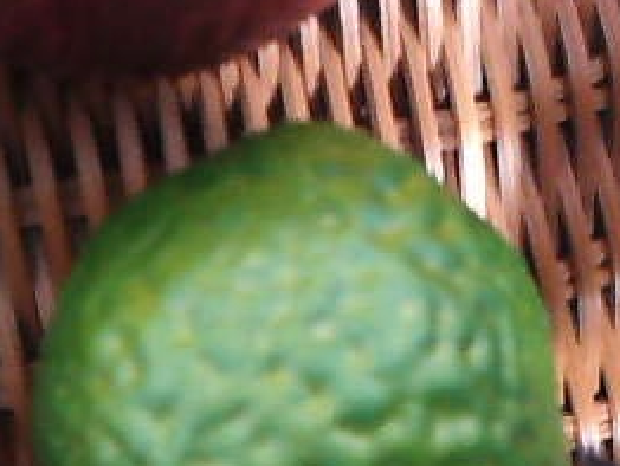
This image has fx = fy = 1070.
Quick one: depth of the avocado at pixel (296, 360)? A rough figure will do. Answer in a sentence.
By my estimate, the avocado at pixel (296, 360) is 8 cm from the camera.
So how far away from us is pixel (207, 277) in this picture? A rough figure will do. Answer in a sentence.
The photo places pixel (207, 277) at a depth of 9 cm.
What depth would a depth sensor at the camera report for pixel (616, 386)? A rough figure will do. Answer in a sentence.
Relative to the camera, pixel (616, 386) sits at a depth of 15 cm.
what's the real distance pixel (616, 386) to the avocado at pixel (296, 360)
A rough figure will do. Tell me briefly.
Straight-line distance, pixel (616, 386) to the avocado at pixel (296, 360): 8 cm.
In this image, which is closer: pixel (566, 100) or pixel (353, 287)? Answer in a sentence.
Looking at pixel (566, 100) and pixel (353, 287), what sits nearer the lens is pixel (353, 287).
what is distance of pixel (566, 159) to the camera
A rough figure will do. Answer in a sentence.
In this image, the depth of pixel (566, 159) is roughly 15 cm.
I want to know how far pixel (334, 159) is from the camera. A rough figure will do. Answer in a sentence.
The z-distance from the camera to pixel (334, 159) is 9 cm.
